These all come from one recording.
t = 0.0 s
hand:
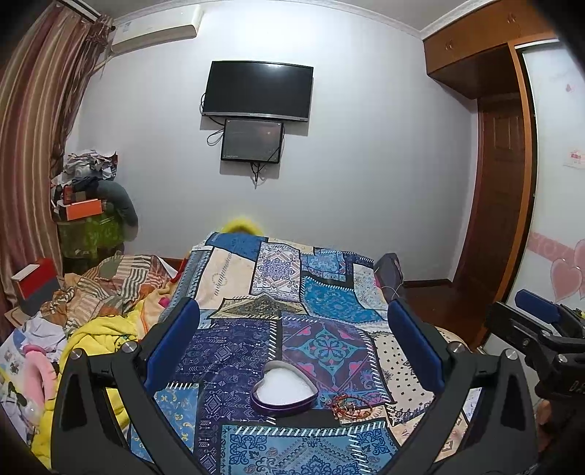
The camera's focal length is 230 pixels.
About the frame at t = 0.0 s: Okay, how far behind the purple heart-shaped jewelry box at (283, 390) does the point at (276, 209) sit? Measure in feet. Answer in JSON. {"result_ft": 4.3}
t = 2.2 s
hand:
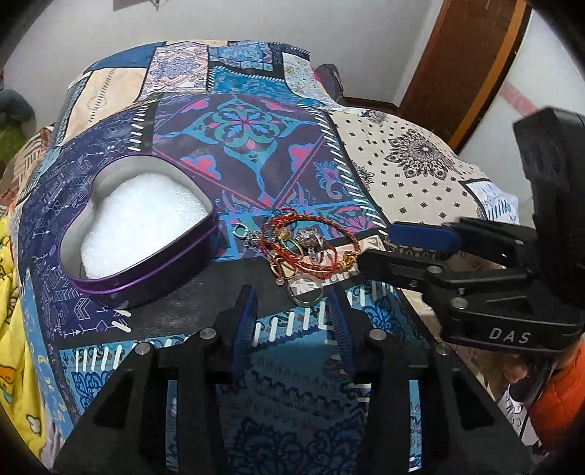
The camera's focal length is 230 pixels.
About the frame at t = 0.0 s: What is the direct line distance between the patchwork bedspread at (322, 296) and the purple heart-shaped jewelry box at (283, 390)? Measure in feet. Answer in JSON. {"result_ft": 1.6}
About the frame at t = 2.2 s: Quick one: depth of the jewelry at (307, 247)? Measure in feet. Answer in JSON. {"result_ft": 0.5}
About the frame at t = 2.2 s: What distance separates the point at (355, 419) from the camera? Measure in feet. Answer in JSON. {"result_ft": 0.3}
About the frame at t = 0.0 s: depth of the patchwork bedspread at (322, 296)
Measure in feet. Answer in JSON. {"result_ft": 2.5}
